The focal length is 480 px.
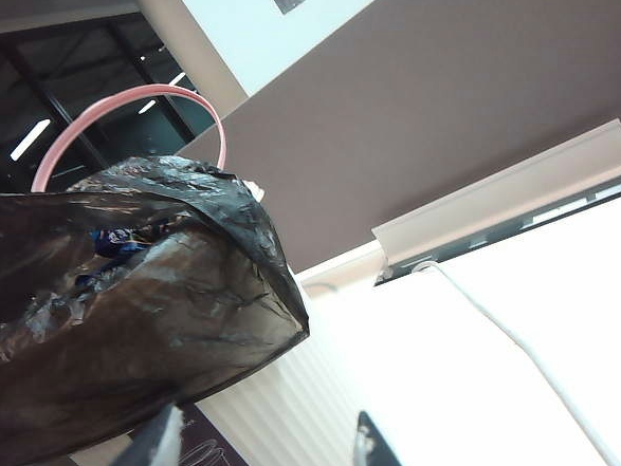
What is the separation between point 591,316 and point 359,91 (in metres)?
0.450

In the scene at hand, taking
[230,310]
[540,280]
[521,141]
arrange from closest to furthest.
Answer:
1. [230,310]
2. [540,280]
3. [521,141]

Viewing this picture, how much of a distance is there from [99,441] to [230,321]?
10.1 centimetres

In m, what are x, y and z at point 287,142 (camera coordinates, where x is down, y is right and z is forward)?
(-0.153, -0.039, 0.807)

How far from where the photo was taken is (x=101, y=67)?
160.24 inches

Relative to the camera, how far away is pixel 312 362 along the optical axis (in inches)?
14.31

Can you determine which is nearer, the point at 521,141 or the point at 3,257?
the point at 3,257

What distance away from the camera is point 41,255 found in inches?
14.79

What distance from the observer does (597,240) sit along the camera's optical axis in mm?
498

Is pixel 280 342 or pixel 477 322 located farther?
pixel 477 322

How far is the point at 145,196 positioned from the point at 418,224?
0.527 m

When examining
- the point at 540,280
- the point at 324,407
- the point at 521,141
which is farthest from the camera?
the point at 521,141

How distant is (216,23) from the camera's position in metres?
2.101

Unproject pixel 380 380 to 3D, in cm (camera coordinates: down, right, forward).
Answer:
(15.7, 7.4, 51.5)

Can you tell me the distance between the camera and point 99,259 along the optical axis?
378 mm

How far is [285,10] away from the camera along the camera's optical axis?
2186mm

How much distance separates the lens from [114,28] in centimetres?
423.3

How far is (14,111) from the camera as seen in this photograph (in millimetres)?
3418

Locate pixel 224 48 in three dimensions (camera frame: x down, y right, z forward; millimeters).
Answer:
(-819, -379, 2119)

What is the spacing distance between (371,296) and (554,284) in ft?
0.915

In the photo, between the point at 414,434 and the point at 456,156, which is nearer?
the point at 414,434

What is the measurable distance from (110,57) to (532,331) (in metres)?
4.520

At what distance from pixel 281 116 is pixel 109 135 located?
3501mm
